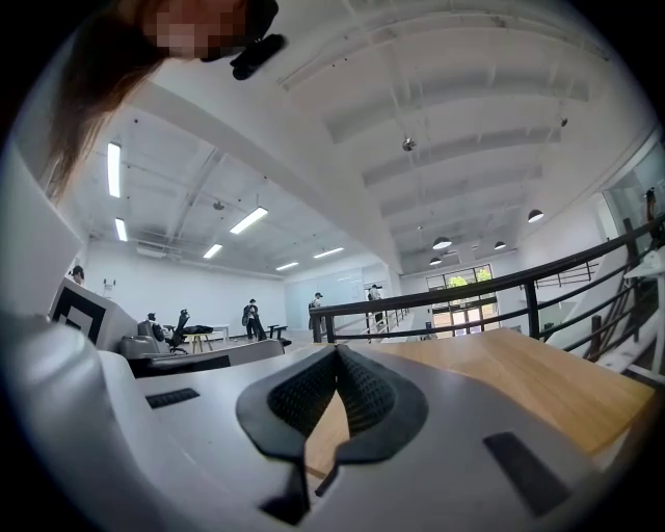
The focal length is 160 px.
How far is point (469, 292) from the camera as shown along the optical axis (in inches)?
30.94

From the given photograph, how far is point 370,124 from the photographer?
2.167 m

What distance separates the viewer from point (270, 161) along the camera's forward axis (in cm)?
110.7

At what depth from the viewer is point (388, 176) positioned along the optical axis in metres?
3.339

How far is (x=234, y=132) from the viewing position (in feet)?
2.585
